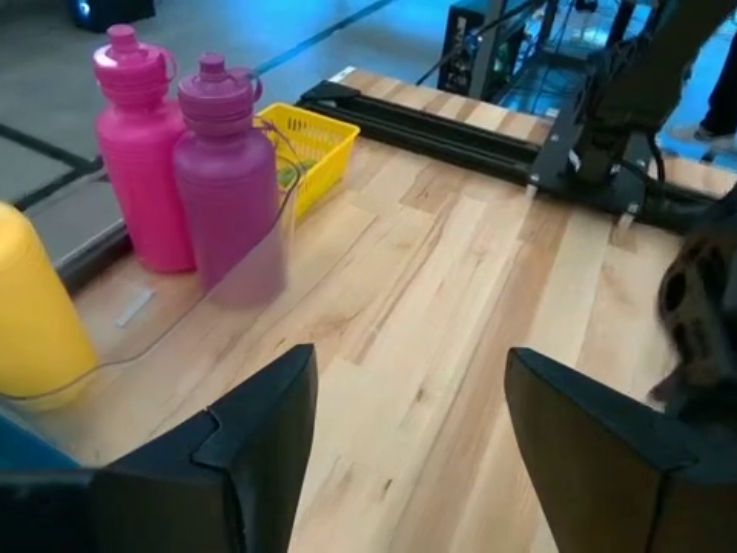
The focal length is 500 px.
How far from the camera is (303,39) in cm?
323.0

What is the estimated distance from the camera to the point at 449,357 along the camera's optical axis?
403 millimetres

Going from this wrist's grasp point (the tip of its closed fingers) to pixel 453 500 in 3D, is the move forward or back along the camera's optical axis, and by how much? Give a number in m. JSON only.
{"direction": "forward", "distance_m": 0.210}

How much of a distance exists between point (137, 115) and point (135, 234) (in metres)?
0.105

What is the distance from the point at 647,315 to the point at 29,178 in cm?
228.9

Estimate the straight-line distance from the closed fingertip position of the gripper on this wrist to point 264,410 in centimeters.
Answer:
4.5

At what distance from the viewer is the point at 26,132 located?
7.391 feet

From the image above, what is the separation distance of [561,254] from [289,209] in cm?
28.4

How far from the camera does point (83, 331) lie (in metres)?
0.352

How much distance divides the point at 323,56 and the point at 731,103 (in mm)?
2161

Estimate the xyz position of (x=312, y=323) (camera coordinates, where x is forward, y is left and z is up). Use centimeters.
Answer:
(42.1, 4.7, -4.0)

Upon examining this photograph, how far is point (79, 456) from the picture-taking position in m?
0.325

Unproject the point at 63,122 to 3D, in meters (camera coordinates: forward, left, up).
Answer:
(2.344, 1.438, 0.729)

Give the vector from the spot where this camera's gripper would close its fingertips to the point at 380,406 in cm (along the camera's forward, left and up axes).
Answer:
(25.7, 0.2, -7.6)

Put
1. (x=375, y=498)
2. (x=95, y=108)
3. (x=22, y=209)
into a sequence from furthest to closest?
(x=95, y=108) → (x=22, y=209) → (x=375, y=498)

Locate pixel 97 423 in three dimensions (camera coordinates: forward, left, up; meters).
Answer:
(0.343, 0.188, -0.102)

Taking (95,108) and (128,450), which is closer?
(128,450)

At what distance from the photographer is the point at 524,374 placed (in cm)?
9.6

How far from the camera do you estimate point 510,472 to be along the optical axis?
0.335 meters

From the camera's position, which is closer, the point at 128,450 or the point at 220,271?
the point at 128,450

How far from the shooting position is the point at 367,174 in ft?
1.940

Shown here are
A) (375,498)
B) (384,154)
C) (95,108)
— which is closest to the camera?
(375,498)

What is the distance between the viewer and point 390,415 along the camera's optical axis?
1.186 feet

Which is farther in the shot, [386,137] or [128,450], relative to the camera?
[386,137]

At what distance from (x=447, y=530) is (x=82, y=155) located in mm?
2348

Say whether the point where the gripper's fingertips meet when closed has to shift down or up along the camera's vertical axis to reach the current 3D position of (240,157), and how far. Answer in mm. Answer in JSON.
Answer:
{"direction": "up", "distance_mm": 101}

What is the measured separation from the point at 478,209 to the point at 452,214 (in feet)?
0.104
